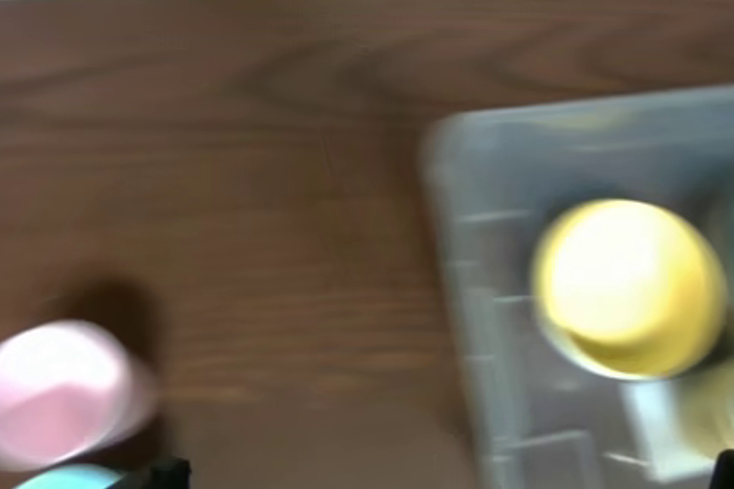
- the pink cup range from camera (centimetres): 36.8
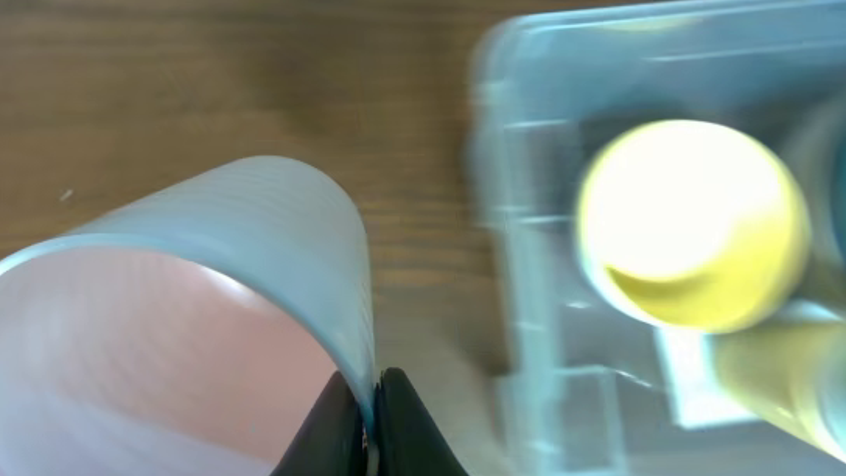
- the yellow bowl located at (691, 212) range from camera (centimetres): 32.3
